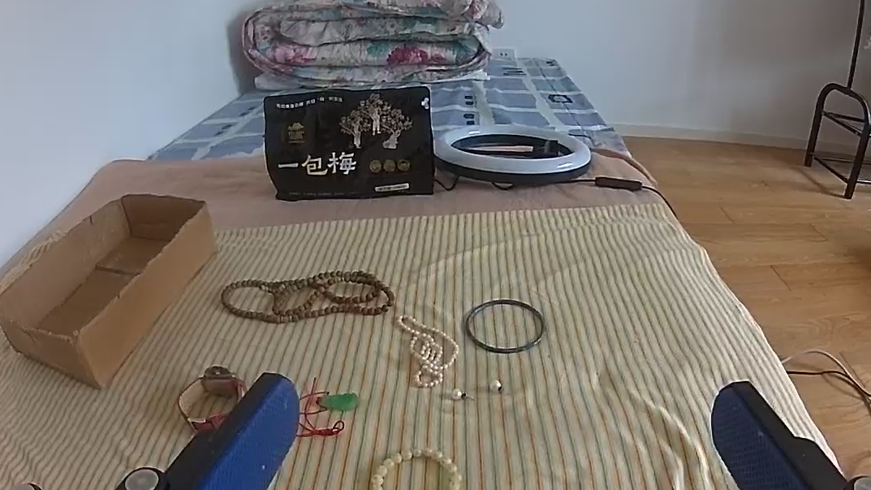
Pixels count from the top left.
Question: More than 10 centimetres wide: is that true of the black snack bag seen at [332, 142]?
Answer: Yep.

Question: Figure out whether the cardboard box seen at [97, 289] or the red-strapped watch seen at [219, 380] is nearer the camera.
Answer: The red-strapped watch.

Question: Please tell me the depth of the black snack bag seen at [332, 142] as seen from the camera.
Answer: Approx. 645 millimetres.

